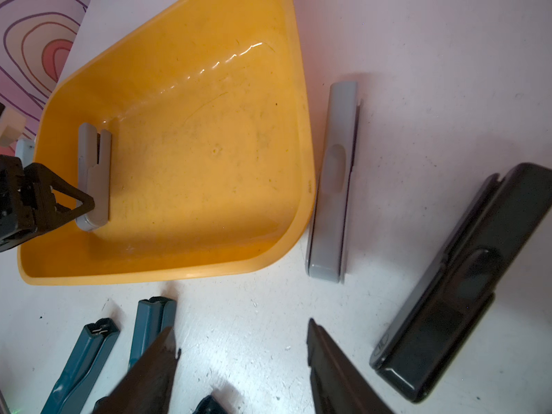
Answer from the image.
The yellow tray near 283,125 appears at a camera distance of 23.7 centimeters.
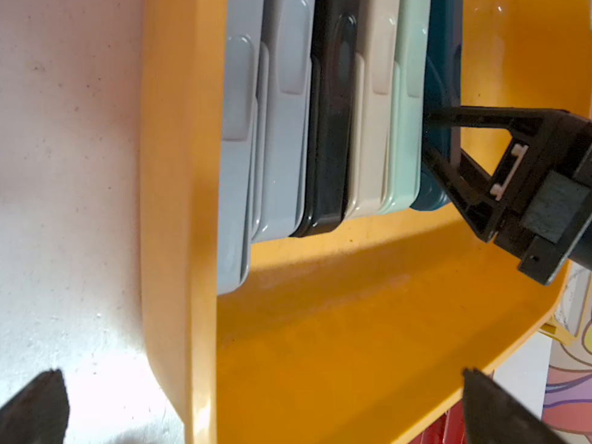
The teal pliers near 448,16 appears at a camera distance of 23.0 centimeters.
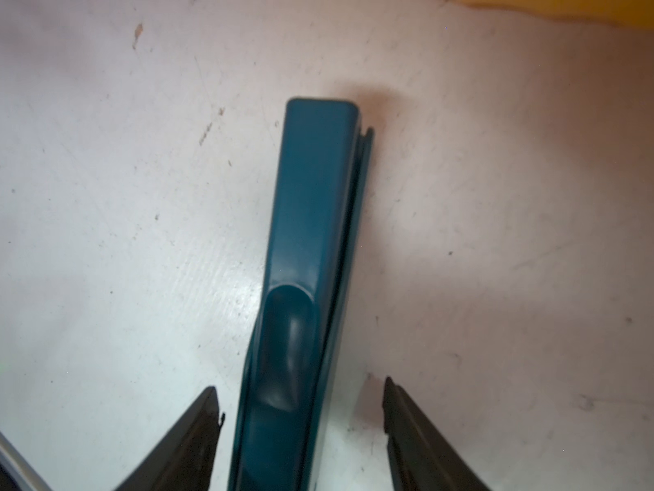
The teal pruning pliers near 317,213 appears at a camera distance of 8.1 centimeters.
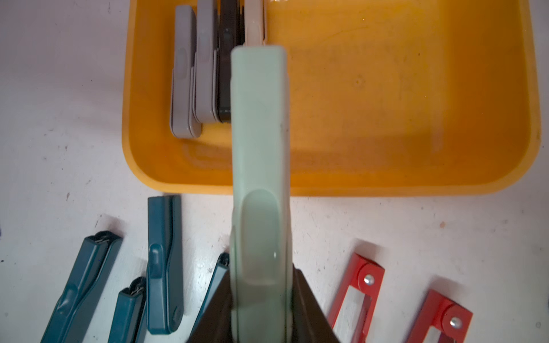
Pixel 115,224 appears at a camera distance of 24.9 centimeters.
